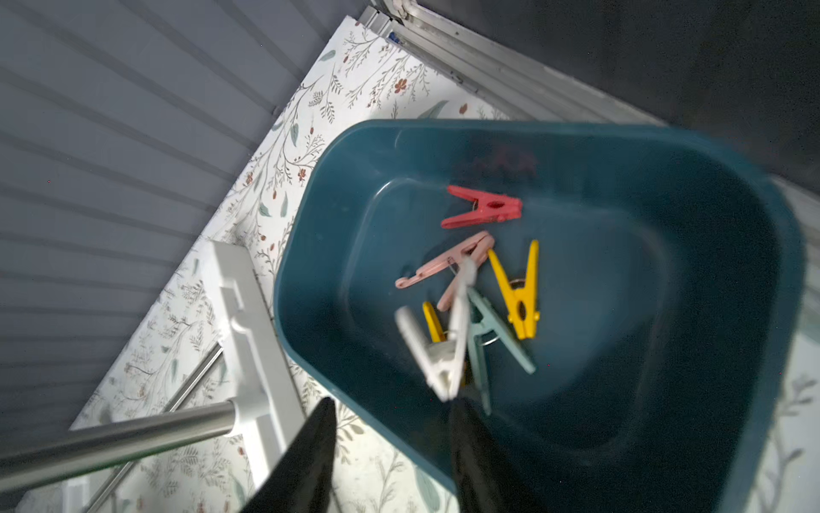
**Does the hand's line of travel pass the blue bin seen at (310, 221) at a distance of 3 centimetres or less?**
no

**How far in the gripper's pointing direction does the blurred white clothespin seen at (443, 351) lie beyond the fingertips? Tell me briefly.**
About 6.3 centimetres, forward only.

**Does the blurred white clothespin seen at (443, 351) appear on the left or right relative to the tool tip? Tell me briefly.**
The blurred white clothespin seen at (443, 351)? right.

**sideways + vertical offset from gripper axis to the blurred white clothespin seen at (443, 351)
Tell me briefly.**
You'd move 2.5 centimetres right and 3.5 centimetres down.

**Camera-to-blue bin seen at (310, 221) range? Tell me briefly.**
It's roughly 22.8 centimetres from the lens.

